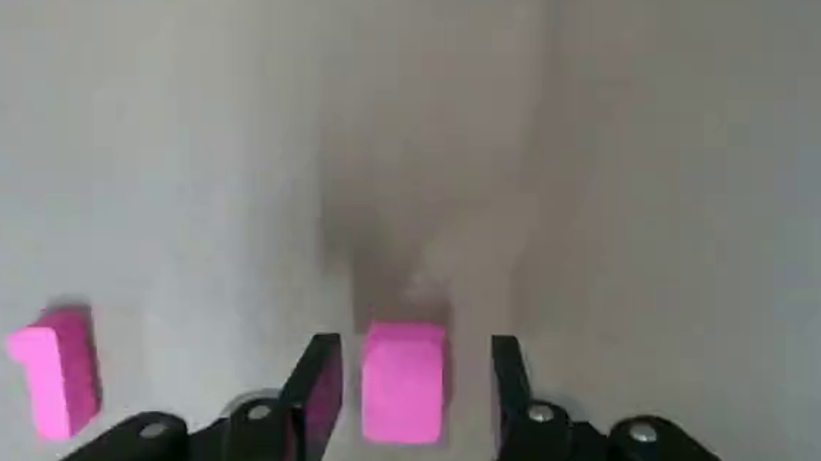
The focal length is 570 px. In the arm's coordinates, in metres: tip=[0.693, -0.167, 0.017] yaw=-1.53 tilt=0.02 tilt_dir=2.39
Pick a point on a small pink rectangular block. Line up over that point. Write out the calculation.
Small pink rectangular block: at (401, 383)
Where the gripper would land: (419, 349)
Offset right in the image ~ -0.005 m
Offset up in the image ~ -0.011 m
Image right, in the arm's axes = (cos(yaw), sin(yaw)) = (cos(-1.53), sin(-1.53)) = (0.041, -0.999)
Image up, in the arm's axes = (-sin(yaw), cos(yaw)) = (0.999, 0.041)
Move = offset right * image right + offset up * image up = -0.005 * (0.041, -0.999) + (-0.011) * (0.999, 0.041) = (-0.011, 0.005) m
New position = tip + move = (0.693, -0.167) + (-0.011, 0.005) = (0.682, -0.162) m
Distance to move = sqrt((-0.011)**2 + 0.005**2) = 0.012 m
Lined up already (within 0.02 m)? 0.012 < 0.02, so yes
